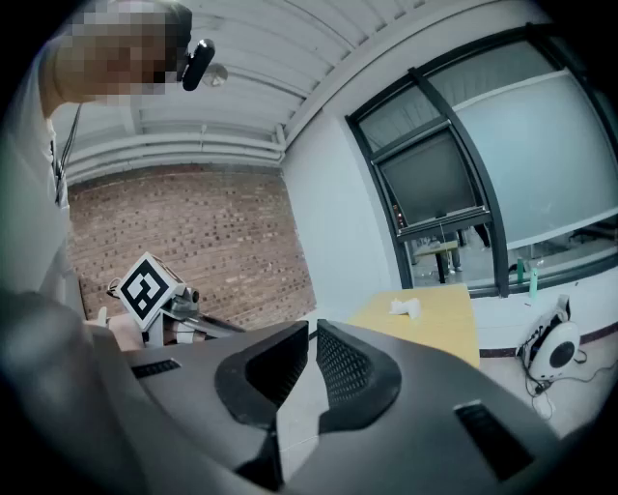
which of the spot at 427,228 and the spot at 348,158 does the camera see from farther away Answer: the spot at 348,158
What is the depth value of the spot at 223,128? Answer: 144 cm
What is the direct line distance between the spot at 326,197 and the spot at 223,128? Answer: 167 cm
What is the distance between the spot at 373,150 and the spot at 348,158, measured point to point? Answer: 43 cm
Compute the depth of the spot at 223,245 in camera coordinates. Answer: 146 cm
Give the depth of the spot at 326,197 relative to the camera. Answer: 158 cm
The spot at 349,184 — depth? Answer: 133 cm
Camera-to-spot at 373,150 range? Answer: 141 cm
